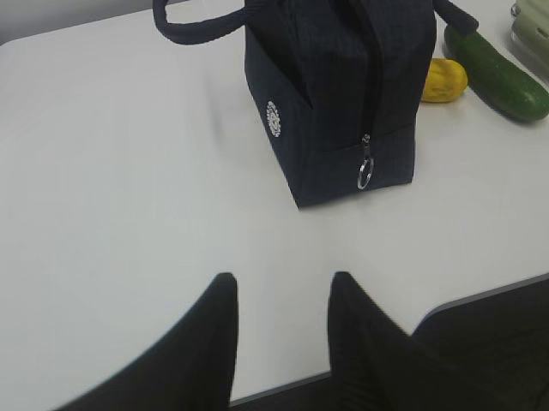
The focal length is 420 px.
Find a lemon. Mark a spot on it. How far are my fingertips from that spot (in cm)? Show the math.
Where the fingertips would meet: at (282, 302), depth: about 12.0 cm
Lemon: at (444, 81), depth: about 45.6 cm
Ahead = object depth - fingertip depth = 45.6 - 12.0 = 33.6 cm
Right of the fingertips: about 18.1 cm
Down from the fingertips: about -15.0 cm
Total distance = sqrt(ahead^2 + right^2 + down^2) = sqrt(33.6^2 + 18.1^2 + (-15.0)^2) = 41.0 cm
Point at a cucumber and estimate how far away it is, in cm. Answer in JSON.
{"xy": [497, 73], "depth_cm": 46.1}
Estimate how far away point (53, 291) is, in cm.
38.9
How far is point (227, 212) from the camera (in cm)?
42.1
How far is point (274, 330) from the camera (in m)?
0.346
